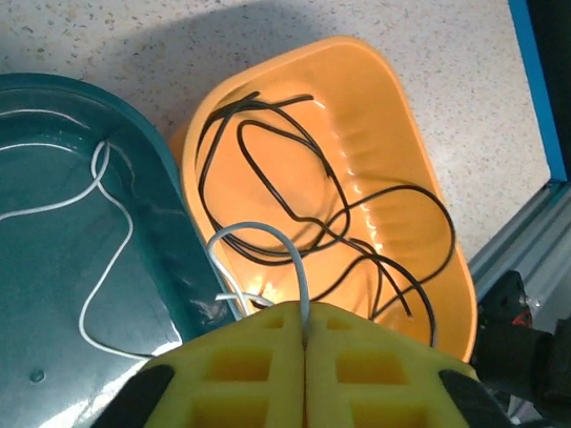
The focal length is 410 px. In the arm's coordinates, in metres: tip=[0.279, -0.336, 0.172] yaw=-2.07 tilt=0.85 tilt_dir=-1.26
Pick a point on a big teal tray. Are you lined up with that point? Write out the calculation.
Big teal tray: pixel (34, 127)
Where the gripper would land if it went straight down: (125, 262)
Gap right in the image: about -0.046 m
Gap up in the image: about 0.064 m
Image right, in the arm's axes = (cos(yaw), sin(yaw)) = (cos(-2.07), sin(-2.07)) = (-0.479, -0.878)
Image up, in the arm's axes = (-sin(yaw), cos(yaw)) = (0.878, -0.479)
Move = gap right * image right + gap up * image up = -0.046 * (-0.479, -0.878) + 0.064 * (0.878, -0.479) = (0.078, 0.010) m
New position = tip + move = (0.279, -0.336) + (0.078, 0.010) = (0.357, -0.326) m
Distance to move = sqrt(0.078^2 + 0.010^2) = 0.079 m
Lined up (within 0.02 m)? 0.079 >= 0.02, so no
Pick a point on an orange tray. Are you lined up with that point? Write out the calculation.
Orange tray: pixel (359, 120)
Where the gripper would land if it went straight down: (125, 262)
Gap right in the image: about 0.148 m
Gap up in the image: about 0.093 m
Image right, in the arm's axes = (cos(yaw), sin(yaw)) = (cos(-2.07), sin(-2.07)) = (-0.479, -0.878)
Image up, in the arm's axes = (-sin(yaw), cos(yaw)) = (0.878, -0.479)
Move = gap right * image right + gap up * image up = 0.148 * (-0.479, -0.878) + 0.093 * (0.878, -0.479) = (0.011, -0.174) m
New position = tip + move = (0.279, -0.336) + (0.011, -0.174) = (0.290, -0.510) m
Distance to move = sqrt(0.011^2 + (-0.174)^2) = 0.174 m
Lined up (within 0.02 m)? 0.174 >= 0.02, so no
